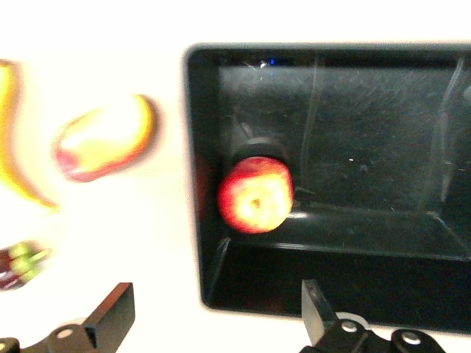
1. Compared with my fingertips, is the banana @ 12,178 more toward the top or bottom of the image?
top
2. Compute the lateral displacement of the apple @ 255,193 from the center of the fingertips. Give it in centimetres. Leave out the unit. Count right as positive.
2.7
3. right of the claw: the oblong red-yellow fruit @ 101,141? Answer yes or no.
no
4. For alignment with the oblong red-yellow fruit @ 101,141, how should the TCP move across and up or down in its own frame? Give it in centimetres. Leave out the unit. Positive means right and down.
-11.8, -8.9
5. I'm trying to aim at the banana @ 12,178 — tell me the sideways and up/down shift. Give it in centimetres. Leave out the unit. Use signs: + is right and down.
-26.9, -4.7
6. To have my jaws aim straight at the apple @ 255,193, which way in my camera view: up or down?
up
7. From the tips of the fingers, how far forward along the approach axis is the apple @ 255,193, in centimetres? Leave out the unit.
10.8
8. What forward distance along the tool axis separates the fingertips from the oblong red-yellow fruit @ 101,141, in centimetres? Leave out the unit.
11.2
